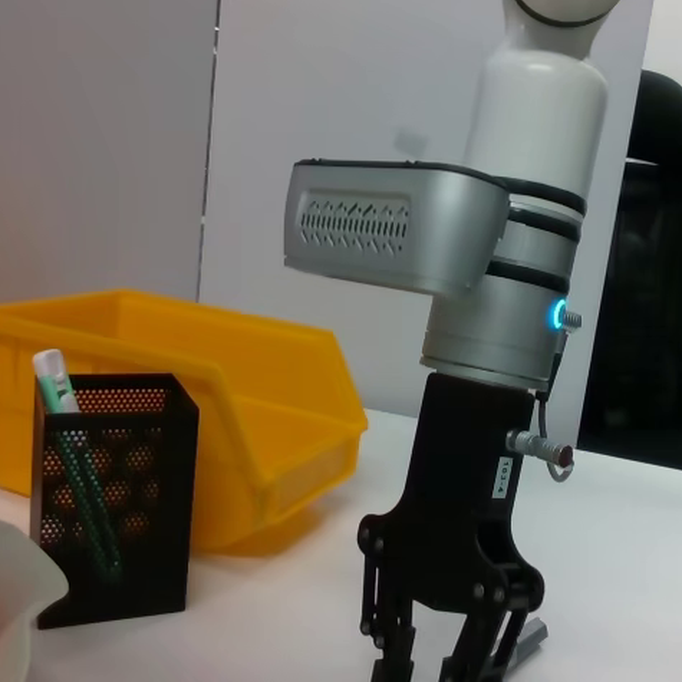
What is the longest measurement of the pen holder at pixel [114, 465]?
Around 128 millimetres, longest side.

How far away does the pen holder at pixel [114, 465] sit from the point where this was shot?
The pen holder at pixel [114, 465] sits about 423 millimetres away.

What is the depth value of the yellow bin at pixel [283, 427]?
Its depth is about 616 millimetres.

